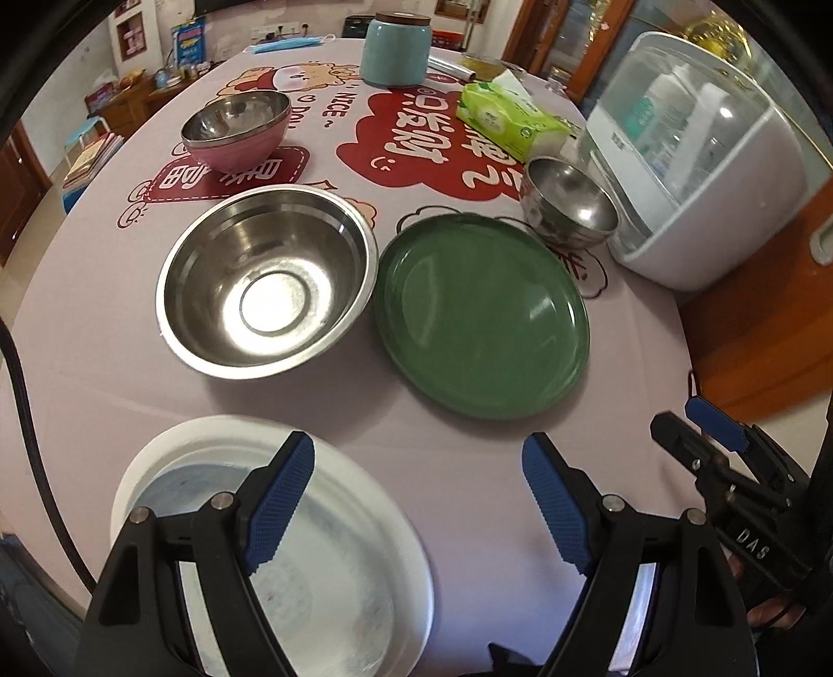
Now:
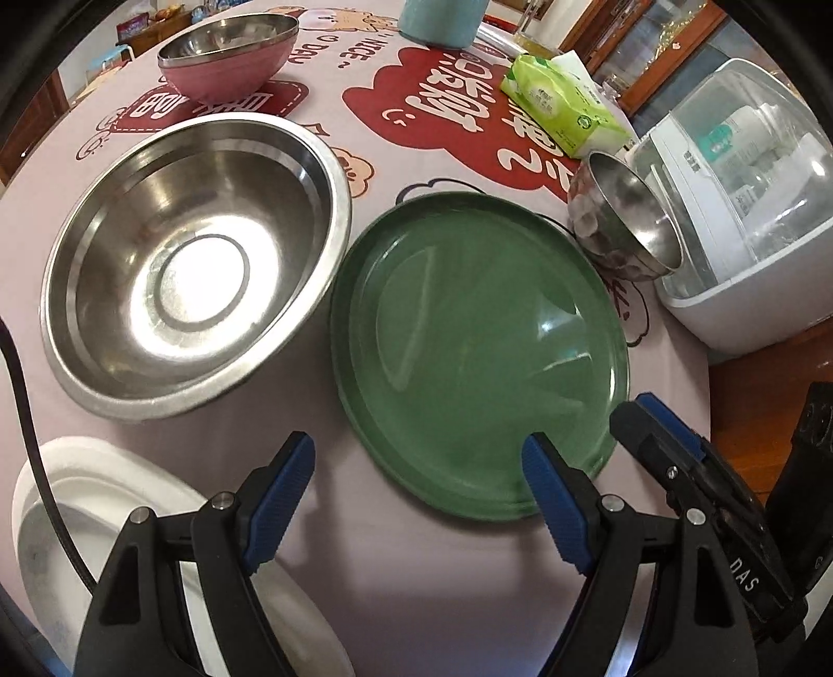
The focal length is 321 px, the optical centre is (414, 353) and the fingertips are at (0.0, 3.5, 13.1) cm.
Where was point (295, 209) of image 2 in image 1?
[337, 249]
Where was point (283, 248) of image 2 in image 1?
[332, 276]
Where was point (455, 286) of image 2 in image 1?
[449, 277]
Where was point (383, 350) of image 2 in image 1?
[410, 327]
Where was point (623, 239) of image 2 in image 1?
[562, 222]
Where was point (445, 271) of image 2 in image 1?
[442, 271]
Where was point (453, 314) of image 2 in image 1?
[450, 295]
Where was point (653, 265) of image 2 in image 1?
[592, 234]
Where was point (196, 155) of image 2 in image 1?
[251, 218]
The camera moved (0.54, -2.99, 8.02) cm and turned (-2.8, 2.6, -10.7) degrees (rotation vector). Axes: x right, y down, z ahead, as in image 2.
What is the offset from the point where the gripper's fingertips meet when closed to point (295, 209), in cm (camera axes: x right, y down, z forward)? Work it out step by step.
In image 1: (337, 249)
Lens distortion: too large to triangulate
Depth by eye ≈ 12.7 cm
Right of the camera ≈ -5.3 cm
Down from the camera ≈ -6.5 cm
Offset = (right, down, depth) − fingertips = (-5.3, -6.5, 12.7) − (0.0, 3.5, 13.1) = (-5.3, -10.0, -0.4) cm
If I closed now, would that point be between the fingertips? no
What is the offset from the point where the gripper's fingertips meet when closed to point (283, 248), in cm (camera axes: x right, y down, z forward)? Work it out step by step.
In image 1: (332, 276)
Lens distortion: too large to triangulate
Depth by eye ≈ 14.3 cm
Right of the camera ≈ -6.5 cm
Down from the camera ≈ -5.2 cm
Offset = (right, down, depth) − fingertips = (-6.5, -5.2, 14.3) − (0.0, 3.5, 13.1) = (-6.5, -8.7, 1.2) cm
If I closed now, would that point be between the fingertips? no
